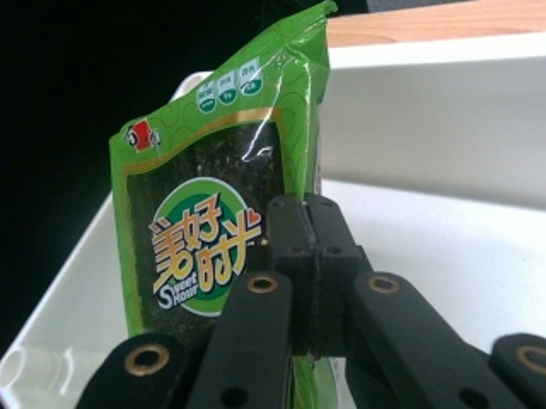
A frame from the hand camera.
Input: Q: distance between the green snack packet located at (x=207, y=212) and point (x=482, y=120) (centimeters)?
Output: Straight line: 11.6 cm.
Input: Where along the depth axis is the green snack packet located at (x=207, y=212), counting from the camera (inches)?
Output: Approximately 5.8 in.
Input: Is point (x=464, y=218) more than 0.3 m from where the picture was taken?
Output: no
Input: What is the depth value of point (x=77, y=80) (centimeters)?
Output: Looks like 88.7 cm.
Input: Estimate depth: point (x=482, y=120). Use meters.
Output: 0.149 m from the camera.
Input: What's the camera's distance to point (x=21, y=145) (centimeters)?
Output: Estimated at 82.4 cm.
